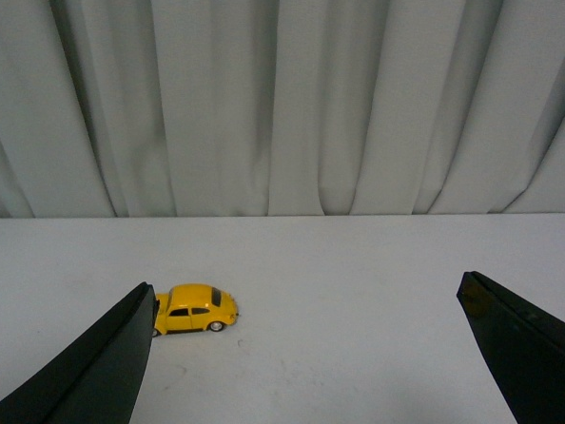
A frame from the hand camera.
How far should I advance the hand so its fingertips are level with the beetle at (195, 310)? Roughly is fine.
Something like 0.21 m.
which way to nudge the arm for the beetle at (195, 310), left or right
The beetle at (195, 310)? left.
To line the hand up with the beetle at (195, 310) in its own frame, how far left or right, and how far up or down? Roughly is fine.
Move 0.08 m left and 0.23 m down.
